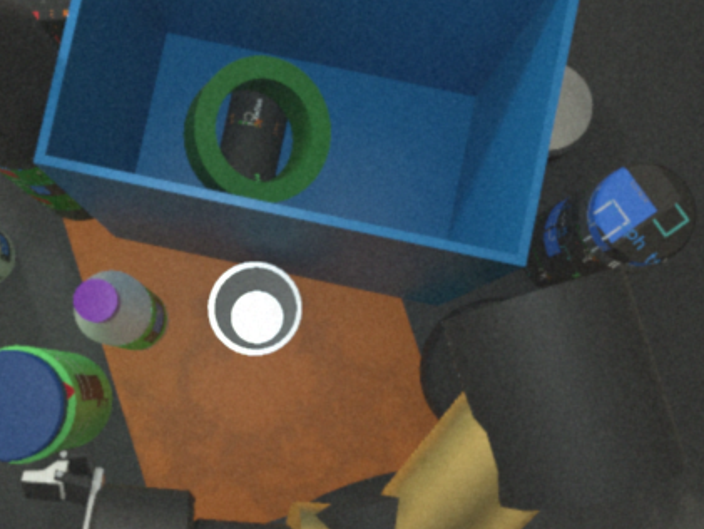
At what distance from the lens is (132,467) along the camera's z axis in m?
0.60

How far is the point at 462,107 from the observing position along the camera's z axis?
0.68 metres

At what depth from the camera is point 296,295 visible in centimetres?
56.0

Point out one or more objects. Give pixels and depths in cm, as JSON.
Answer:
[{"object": "jar", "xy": [30, 404], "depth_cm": 46.2}, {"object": "bottle", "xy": [121, 312], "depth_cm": 48.7}]

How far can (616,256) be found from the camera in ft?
1.72

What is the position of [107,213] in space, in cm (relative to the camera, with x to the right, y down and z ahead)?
(-18.6, -3.9, 52.5)

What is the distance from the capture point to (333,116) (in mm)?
668

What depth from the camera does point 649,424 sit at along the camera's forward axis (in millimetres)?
354

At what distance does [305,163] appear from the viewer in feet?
1.84

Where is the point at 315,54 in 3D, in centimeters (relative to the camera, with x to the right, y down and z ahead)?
(-3.6, -18.4, 65.6)

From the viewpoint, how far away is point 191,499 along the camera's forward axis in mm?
419
